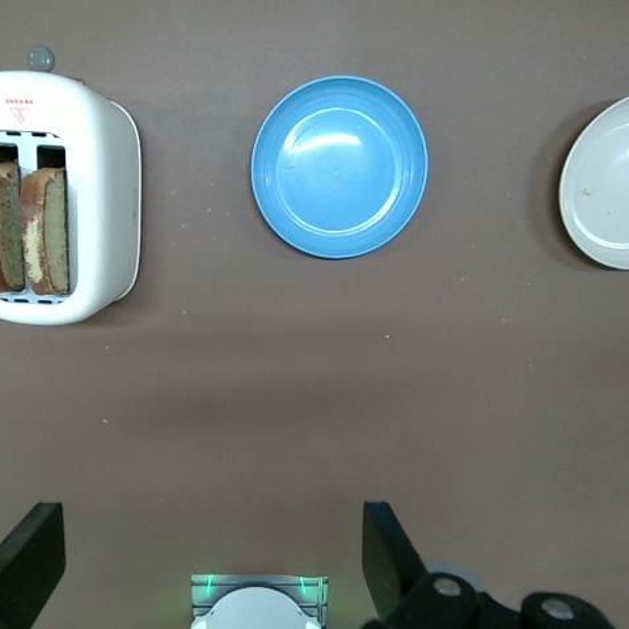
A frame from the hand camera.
Q: where is the blue plate at pixel column 340, row 160 relative to the slice at pixel column 42, row 189 in camera left/right, up/down, forward/back terms?
(a) 268 millimeters to the left; 81 millimeters down; 186 millimeters forward
(b) 268 millimeters to the right; 81 millimeters up; 186 millimeters forward
(c) 268 millimeters to the left; 81 millimeters up; 186 millimeters forward
(d) 268 millimeters to the right; 81 millimeters down; 186 millimeters forward
A: (b) 268 millimeters to the right; 81 millimeters up; 186 millimeters forward
Q: From what you can see, is the blue plate at pixel column 340, row 160 narrow enough to fit between fingers opened to 100 millimeters?
(a) Yes
(b) No
A: (b) No
